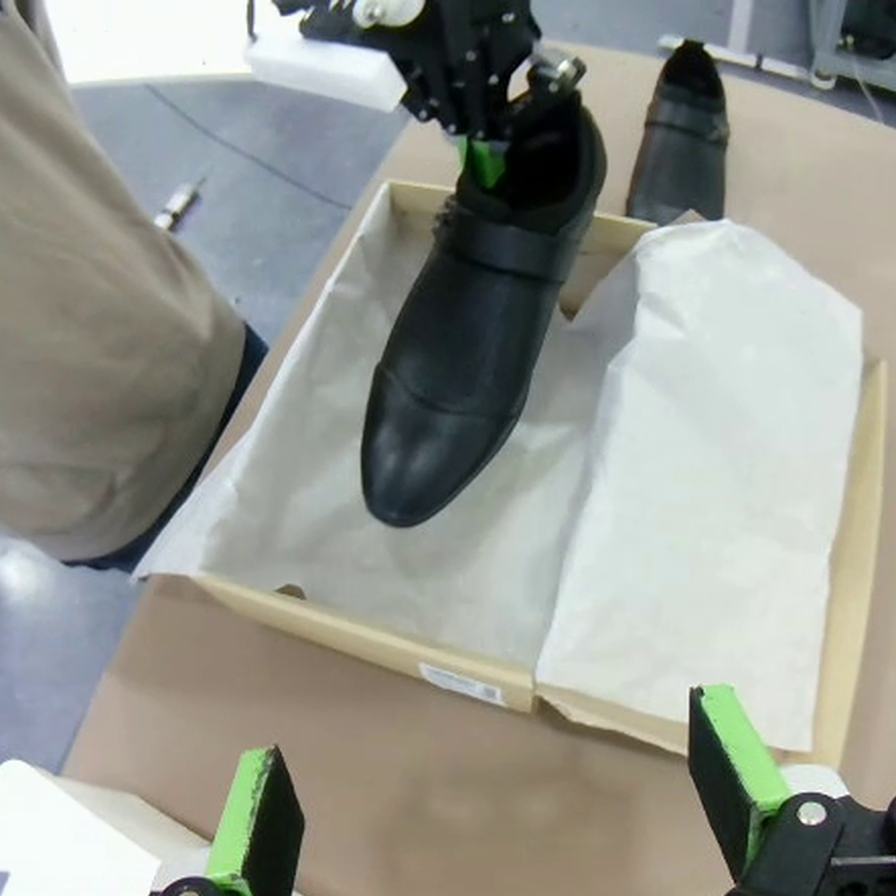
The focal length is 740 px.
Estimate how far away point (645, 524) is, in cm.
41.5
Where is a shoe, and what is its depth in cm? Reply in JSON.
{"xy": [451, 386], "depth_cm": 37.5}
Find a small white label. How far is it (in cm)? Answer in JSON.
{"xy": [440, 674], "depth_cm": 41.3}
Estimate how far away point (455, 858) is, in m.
0.451
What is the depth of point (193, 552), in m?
0.423
